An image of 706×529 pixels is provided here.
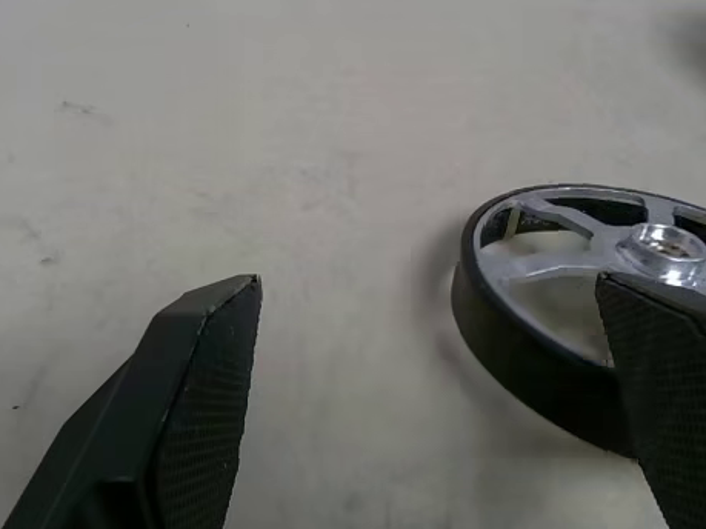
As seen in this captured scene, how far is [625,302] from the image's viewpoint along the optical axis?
9.4cm

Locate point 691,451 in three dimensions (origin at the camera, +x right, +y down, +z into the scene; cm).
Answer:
(4.1, 2.3, 7.2)

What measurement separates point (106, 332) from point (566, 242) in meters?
0.10

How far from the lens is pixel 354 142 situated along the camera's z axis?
0.15 meters

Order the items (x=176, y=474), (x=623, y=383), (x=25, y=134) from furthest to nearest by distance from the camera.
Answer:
(x=25, y=134) > (x=623, y=383) > (x=176, y=474)

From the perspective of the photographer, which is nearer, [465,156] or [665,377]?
[665,377]

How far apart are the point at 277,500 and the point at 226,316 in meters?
0.03

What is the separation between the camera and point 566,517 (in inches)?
3.81

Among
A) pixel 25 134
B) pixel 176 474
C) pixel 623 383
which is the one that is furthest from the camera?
pixel 25 134

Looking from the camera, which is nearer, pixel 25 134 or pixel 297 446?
pixel 297 446

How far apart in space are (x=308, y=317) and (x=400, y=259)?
25 millimetres

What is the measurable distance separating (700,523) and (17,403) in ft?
0.31

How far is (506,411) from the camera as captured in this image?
10.8 cm

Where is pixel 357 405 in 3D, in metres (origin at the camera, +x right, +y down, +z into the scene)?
(0.001, 0.024, 0.105)

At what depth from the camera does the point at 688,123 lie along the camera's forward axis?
0.17 metres

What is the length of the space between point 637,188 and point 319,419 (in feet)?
0.32

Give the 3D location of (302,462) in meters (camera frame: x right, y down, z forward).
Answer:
(-0.008, 0.031, 0.095)

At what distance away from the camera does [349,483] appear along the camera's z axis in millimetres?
96

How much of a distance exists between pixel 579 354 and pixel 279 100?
0.10 metres

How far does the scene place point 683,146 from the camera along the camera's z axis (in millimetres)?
165

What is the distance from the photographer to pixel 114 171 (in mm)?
132

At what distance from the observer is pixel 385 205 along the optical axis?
137mm
